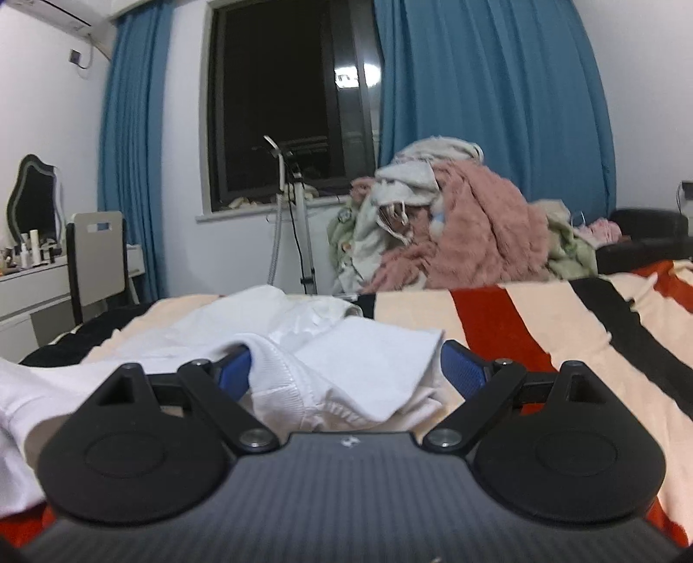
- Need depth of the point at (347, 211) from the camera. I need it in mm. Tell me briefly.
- Along the camera's viewing axis, the point at (347, 211) is 1306mm out.
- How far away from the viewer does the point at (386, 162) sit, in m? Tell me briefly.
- The point at (386, 162) is at a depth of 1.453m.
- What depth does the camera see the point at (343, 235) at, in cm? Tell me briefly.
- In camera coordinates, the point at (343, 235) has a depth of 132.0cm.
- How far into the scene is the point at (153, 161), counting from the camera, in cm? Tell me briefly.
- The point at (153, 161) has a depth from the camera of 149.0cm.
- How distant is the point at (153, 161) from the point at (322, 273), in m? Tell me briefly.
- Straight-line distance, the point at (322, 273) to the point at (153, 161): 1.167m.
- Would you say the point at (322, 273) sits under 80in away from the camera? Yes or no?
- yes
